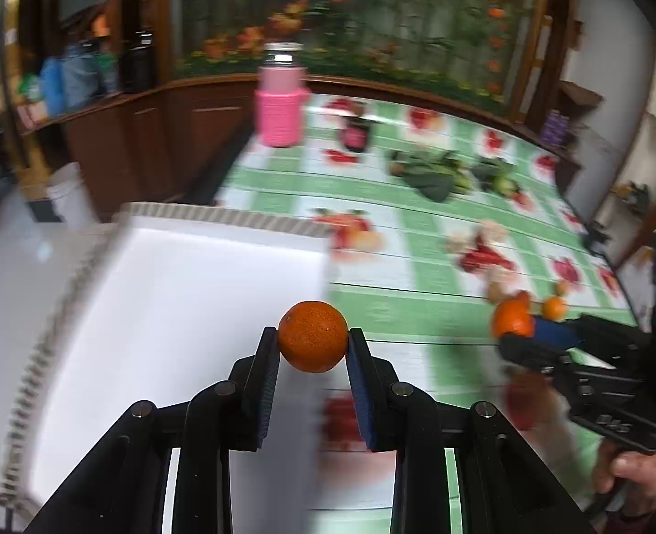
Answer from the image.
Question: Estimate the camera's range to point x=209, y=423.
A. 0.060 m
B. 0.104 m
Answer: A

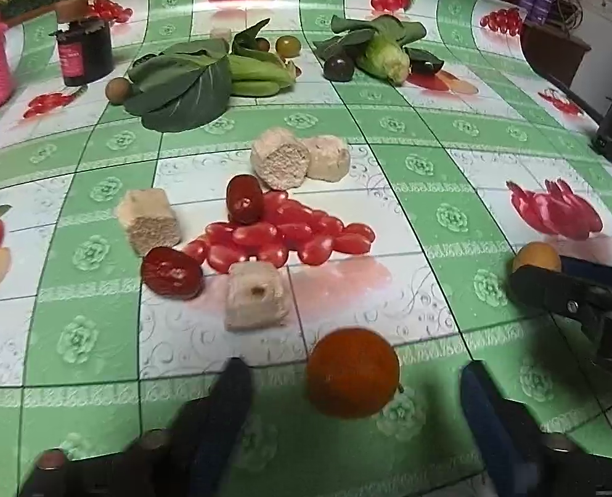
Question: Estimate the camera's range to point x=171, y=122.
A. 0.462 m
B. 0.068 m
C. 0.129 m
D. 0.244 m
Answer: D

